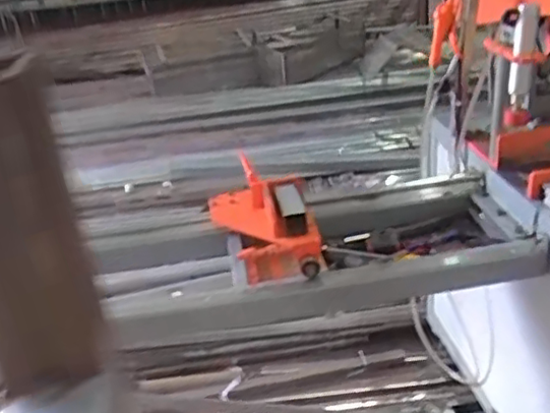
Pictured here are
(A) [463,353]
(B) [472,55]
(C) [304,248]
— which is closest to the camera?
(C) [304,248]

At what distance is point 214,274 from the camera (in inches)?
86.79

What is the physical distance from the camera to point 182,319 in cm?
104.3

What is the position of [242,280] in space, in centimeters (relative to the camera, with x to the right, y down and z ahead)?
(-5.7, 13.0, 113.3)

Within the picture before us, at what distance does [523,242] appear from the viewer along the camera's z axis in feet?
3.87

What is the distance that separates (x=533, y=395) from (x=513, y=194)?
1.532ft

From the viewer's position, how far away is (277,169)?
276.9cm

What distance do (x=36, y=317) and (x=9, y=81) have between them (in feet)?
0.27

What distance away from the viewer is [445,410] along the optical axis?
66.56 inches

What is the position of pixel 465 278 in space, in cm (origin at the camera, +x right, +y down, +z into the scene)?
(34.3, 13.0, 116.9)

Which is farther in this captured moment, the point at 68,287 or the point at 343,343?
the point at 343,343

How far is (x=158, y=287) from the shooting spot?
2.16 metres

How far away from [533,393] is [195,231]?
81.4 centimetres

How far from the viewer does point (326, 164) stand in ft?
9.50

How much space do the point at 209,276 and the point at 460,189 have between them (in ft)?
3.37

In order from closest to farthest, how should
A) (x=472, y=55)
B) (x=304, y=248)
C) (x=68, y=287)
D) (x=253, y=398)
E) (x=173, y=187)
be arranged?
(x=68, y=287)
(x=304, y=248)
(x=472, y=55)
(x=253, y=398)
(x=173, y=187)

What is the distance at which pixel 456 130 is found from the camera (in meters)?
1.48

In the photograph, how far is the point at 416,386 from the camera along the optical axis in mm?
1875

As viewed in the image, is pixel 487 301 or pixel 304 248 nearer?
pixel 304 248

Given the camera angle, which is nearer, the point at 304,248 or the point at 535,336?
the point at 304,248

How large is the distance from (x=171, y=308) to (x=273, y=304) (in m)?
0.17

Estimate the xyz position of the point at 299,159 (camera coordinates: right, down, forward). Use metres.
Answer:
(0.111, -0.215, 2.963)

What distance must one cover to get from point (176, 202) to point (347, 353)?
1.19 metres
